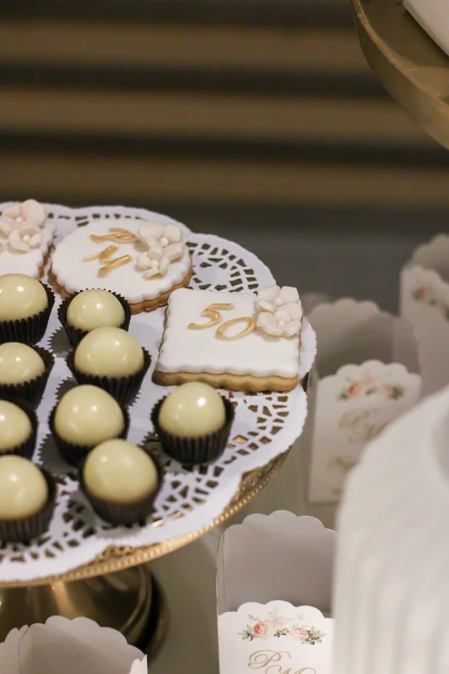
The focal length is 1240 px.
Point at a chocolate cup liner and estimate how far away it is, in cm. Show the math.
Pixel: (113, 383)
Edge pixels: (73, 374), (141, 384)
Span in the image = √((141 − 73)² + (384 − 374)²) = 69 px
Actual span ≈ 2.8 cm
Distance = focal length × actual span ÷ span in the image = 1240 × 2.8 ÷ 69 = 50.3 cm
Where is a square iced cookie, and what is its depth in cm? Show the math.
Pixel: (232, 339)
Edge pixels: (162, 343), (299, 337)
Span in the image = √((299 − 162)² + (343 − 337)²) = 137 px
Actual span ≈ 5.9 cm
Distance = focal length × actual span ÷ span in the image = 1240 × 5.9 ÷ 137 = 53.4 cm
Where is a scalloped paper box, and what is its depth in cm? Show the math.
Pixel: (354, 387)
Edge pixels: (323, 503), (377, 306)
Span in the image = √((377 − 323)² + (503 − 306)²) = 204 px
Actual span ≈ 10.9 cm
Distance = focal length × actual span ÷ span in the image = 1240 × 10.9 ÷ 204 = 66.3 cm
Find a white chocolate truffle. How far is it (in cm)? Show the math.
Pixel: (119, 473)
Edge pixels: (84, 464), (157, 481)
Span in the image = √((157 − 84)² + (481 − 464)²) = 75 px
Actual span ≈ 2.8 cm
Distance = focal length × actual span ÷ span in the image = 1240 × 2.8 ÷ 75 = 46.3 cm
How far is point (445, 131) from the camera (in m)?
0.451
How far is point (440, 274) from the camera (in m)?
0.720
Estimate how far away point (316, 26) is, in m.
0.666
